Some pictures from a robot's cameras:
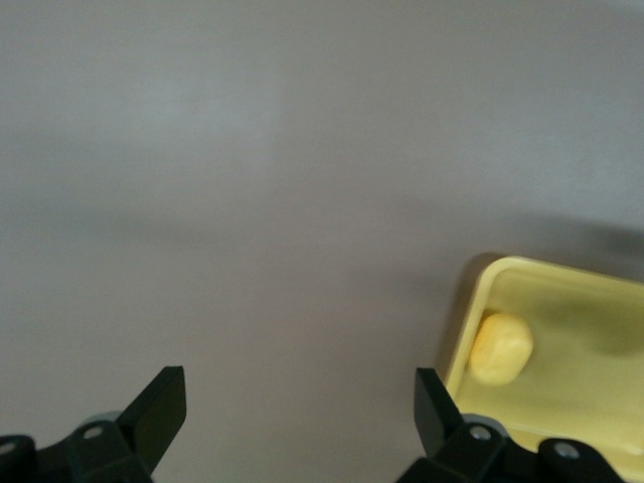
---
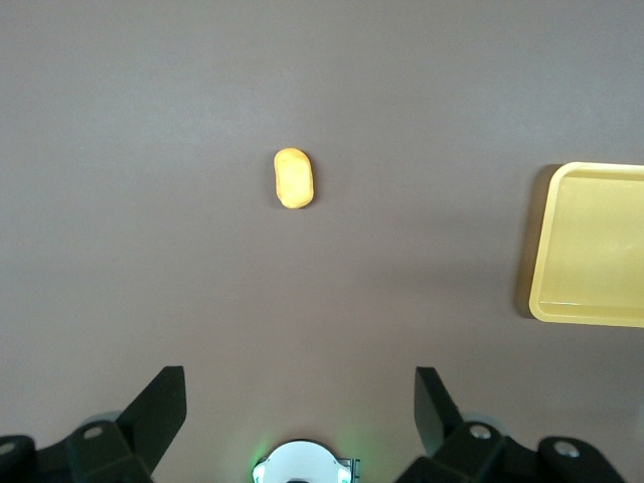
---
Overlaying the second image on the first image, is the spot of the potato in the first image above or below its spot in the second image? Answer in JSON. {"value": "below"}
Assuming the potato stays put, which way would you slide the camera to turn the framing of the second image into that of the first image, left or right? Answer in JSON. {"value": "left"}
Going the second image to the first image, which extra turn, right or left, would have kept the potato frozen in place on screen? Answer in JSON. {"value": "right"}
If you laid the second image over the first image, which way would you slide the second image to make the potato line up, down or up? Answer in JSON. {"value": "down"}
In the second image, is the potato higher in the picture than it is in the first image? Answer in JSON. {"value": "yes"}
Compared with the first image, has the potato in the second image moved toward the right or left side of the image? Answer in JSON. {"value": "left"}
